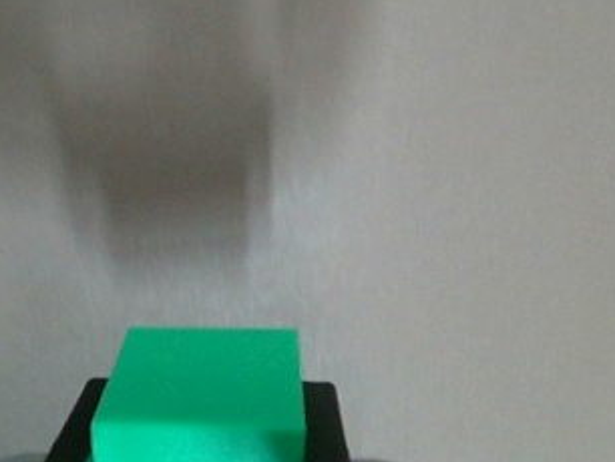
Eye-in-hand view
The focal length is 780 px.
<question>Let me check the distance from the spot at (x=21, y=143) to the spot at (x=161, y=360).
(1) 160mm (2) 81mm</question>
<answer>(2)</answer>
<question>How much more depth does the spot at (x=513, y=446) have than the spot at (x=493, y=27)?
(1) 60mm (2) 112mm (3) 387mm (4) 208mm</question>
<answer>(1)</answer>
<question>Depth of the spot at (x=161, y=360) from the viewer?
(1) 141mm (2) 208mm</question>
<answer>(1)</answer>
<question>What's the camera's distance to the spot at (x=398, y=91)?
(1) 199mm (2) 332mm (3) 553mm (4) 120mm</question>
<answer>(1)</answer>
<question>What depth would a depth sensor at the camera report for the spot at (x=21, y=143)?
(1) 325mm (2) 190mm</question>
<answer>(2)</answer>
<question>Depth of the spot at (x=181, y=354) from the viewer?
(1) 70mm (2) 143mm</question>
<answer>(2)</answer>
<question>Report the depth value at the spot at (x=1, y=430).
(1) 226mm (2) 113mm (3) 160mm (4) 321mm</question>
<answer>(1)</answer>
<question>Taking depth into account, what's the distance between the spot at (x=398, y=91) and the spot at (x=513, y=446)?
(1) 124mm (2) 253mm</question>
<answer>(1)</answer>
